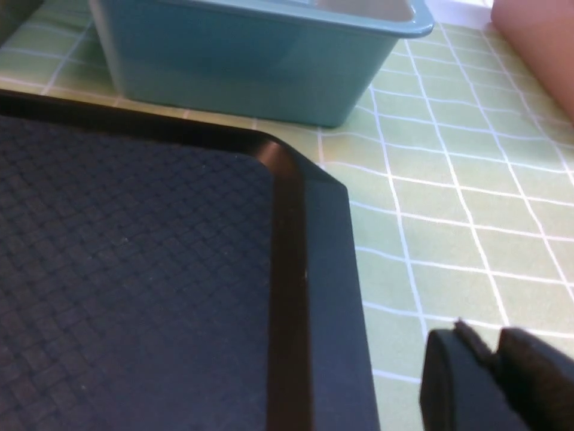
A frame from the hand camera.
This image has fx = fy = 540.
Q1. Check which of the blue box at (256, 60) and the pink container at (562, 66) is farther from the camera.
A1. The pink container is deeper.

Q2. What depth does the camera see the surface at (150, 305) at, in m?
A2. It's about 0.251 meters away.

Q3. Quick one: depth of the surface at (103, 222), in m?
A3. The camera is 0.284 meters from the surface at (103, 222).

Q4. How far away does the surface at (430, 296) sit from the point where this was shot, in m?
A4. It's 0.289 meters away.

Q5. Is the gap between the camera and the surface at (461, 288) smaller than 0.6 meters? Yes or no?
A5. yes

